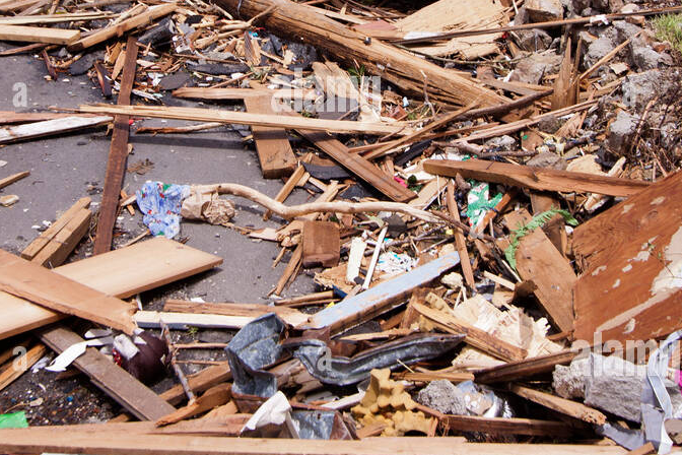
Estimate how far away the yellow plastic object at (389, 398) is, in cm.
335.7
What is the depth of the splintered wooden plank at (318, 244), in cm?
450.0
